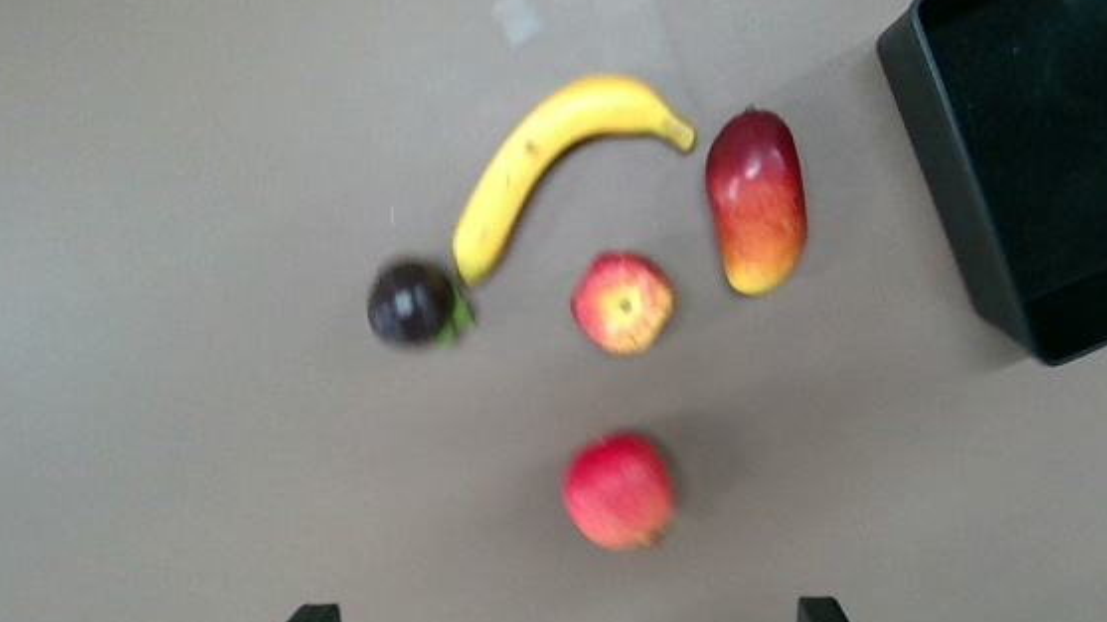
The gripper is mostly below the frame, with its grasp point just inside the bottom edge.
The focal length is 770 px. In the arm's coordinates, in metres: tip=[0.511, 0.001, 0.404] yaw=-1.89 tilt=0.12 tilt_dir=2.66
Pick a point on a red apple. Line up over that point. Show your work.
Red apple: at (625, 297)
Spot straight below the gripper: (619, 309)
Offset right in the image ≈ 0.004 m
Offset up in the image ≈ 0.009 m
Image right, in the arm's axes = (cos(yaw), sin(yaw)) = (cos(-1.89), sin(-1.89)) = (-0.314, -0.949)
Image up, in the arm's axes = (-sin(yaw), cos(yaw)) = (0.949, -0.314)
Move = offset right · image right + offset up · image up = 0.004 · (-0.314, -0.949) + 0.009 · (0.949, -0.314) = (0.007, -0.007) m
Target = tip + move = (0.511, 0.001) + (0.007, -0.007) = (0.518, -0.006) m
Length of the move = √(0.007² + (-0.007)²) = 0.010 m
Lined up to begin with (within 0.02 m)? 0.010 < 0.02, so yes
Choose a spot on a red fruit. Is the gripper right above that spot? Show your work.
Red fruit: at (621, 495)
Spot straight below the gripper: (619, 309)
Offset right in the image ≈ -0.001 m
Offset up in the image ≈ -0.127 m
Image right, in the arm's axes = (cos(yaw), sin(yaw)) = (cos(-1.89), sin(-1.89)) = (-0.314, -0.949)
Image up, in the arm's axes = (-sin(yaw), cos(yaw)) = (0.949, -0.314)
Move = offset right · image right + offset up · image up = -0.001 · (-0.314, -0.949) + (-0.127) · (0.949, -0.314) = (-0.120, 0.041) m
Target = tip + move = (0.511, 0.001) + (-0.120, 0.041) = (0.391, 0.042) m
Length of the move = √((-0.120)² + 0.041²) = 0.127 m
Lined up (within 0.02 m)? 0.127 ≥ 0.02, so no
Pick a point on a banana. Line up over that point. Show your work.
Banana: at (603, 104)
Spot straight below the gripper: (619, 309)
Offset right in the image ≈ -0.008 m
Offset up in the image ≈ 0.133 m
Image right, in the arm's axes = (cos(yaw), sin(yaw)) = (cos(-1.89), sin(-1.89)) = (-0.314, -0.949)
Image up, in the arm's axes = (-sin(yaw), cos(yaw)) = (0.949, -0.314)
Move = offset right · image right + offset up · image up = -0.008 · (-0.314, -0.949) + 0.133 · (0.949, -0.314) = (0.129, -0.034) m
Target = tip + move = (0.511, 0.001) + (0.129, -0.034) = (0.640, -0.033) m
Length of the move = √(0.129² + (-0.034)²) = 0.133 m
Lined up to begin with (within 0.02 m)? 0.133 ≥ 0.02, so no
